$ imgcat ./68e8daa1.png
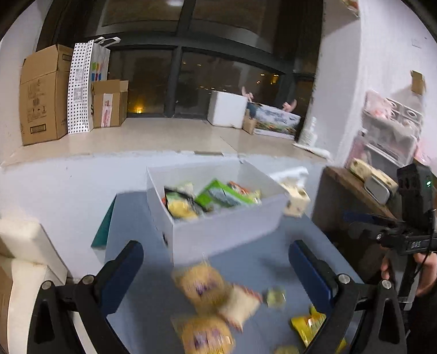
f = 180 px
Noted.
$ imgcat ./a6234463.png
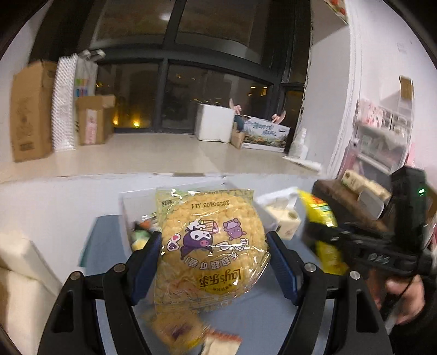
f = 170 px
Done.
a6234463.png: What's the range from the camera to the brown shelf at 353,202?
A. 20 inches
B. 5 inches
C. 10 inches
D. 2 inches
A. 20 inches
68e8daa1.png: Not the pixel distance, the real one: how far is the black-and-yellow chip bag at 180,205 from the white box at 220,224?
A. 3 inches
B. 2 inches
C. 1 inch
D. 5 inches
A. 3 inches
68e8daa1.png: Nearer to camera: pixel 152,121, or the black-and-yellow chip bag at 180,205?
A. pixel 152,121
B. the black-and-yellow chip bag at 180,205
B. the black-and-yellow chip bag at 180,205
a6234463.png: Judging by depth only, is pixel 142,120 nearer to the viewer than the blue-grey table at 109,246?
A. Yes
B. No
B. No
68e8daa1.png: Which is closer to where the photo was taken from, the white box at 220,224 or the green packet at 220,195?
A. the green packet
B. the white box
B. the white box
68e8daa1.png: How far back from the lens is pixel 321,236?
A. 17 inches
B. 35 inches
A. 17 inches
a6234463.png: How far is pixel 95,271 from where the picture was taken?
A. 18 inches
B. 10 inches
B. 10 inches
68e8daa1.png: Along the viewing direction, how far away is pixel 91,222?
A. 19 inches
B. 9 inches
A. 19 inches
